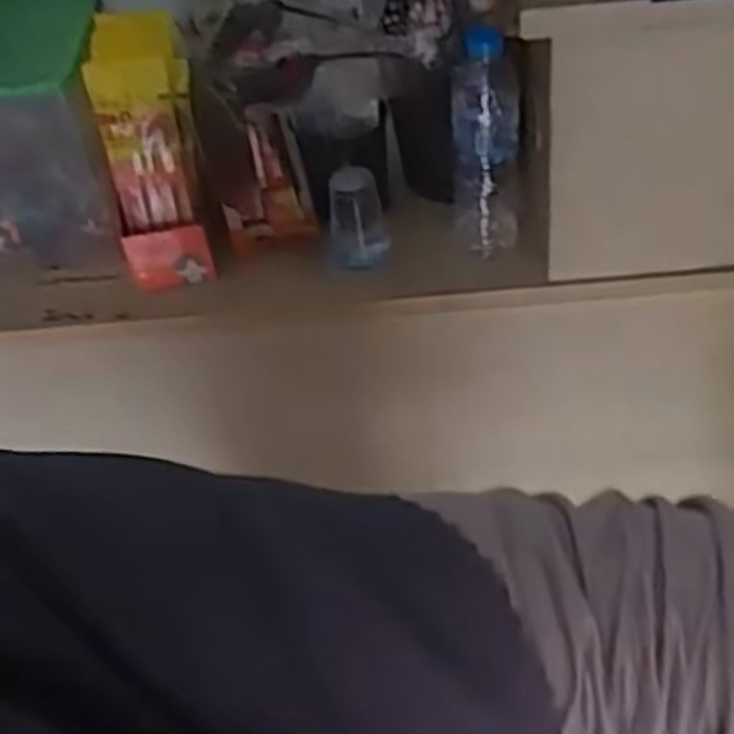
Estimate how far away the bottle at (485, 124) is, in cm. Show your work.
Opposite edges: (486, 23), (486, 256)
Real span: about 22.6 cm
Span in the image = 256 - 23 = 233 px
Focal length: about 1010 px
Distance from the camera = focal length * real span / span in the image = 1010 * 22.6 / 233 = 98.0 cm
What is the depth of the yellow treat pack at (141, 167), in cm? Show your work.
Opposite edges: (125, 11), (169, 288)
Real span: about 27.1 cm
Span in the image = sqrt((169 - 125)^2 + (288 - 11)^2) = 280 px
Distance from the camera = focal length * real span / span in the image = 1010 * 27.1 / 280 = 97.8 cm
